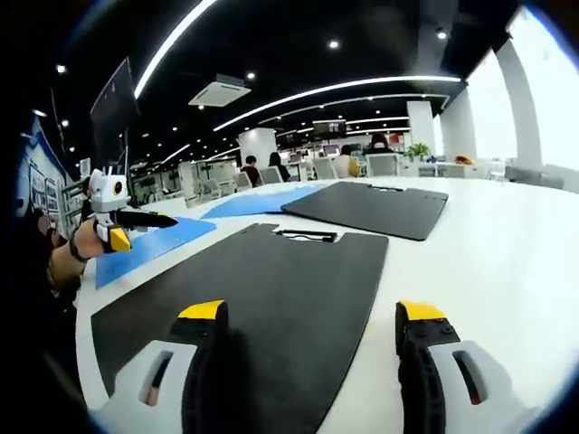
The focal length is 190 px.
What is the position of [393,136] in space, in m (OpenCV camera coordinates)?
(2.948, -2.938, 5.721)

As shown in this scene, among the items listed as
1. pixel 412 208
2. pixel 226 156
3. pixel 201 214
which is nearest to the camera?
pixel 412 208

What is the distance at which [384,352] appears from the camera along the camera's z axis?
0.309ft

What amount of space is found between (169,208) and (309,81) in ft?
13.065

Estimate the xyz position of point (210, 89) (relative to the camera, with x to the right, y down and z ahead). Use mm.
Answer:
(-1864, -2506, 2645)

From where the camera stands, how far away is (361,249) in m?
0.222

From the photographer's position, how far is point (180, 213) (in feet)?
2.371

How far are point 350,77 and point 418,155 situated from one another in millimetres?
2461

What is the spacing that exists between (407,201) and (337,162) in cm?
279.4

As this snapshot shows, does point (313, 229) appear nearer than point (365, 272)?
No

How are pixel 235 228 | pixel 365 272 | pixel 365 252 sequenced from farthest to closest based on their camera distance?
1. pixel 235 228
2. pixel 365 252
3. pixel 365 272

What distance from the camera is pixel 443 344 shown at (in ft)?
0.175

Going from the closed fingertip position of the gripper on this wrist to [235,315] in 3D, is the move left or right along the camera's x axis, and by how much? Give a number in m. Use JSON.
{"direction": "left", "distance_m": 0.070}

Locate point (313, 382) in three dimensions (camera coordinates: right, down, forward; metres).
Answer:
(0.003, 0.089, 0.077)

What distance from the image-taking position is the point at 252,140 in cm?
577.3

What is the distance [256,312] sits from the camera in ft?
0.453

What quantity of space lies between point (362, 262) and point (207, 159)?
268.59 inches

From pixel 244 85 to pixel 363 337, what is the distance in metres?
4.441

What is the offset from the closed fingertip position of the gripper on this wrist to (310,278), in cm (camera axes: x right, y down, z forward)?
(-0.9, 0.1, 5.2)

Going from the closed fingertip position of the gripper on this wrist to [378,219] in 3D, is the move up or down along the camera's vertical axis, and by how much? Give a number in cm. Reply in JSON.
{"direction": "up", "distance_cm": 5.7}

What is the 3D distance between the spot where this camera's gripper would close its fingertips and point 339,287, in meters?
0.038

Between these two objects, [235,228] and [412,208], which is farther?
[235,228]

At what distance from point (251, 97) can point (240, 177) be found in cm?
219.2

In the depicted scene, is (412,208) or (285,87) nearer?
(412,208)

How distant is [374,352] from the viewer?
0.096m

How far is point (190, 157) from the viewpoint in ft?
18.219

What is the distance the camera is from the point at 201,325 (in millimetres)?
76
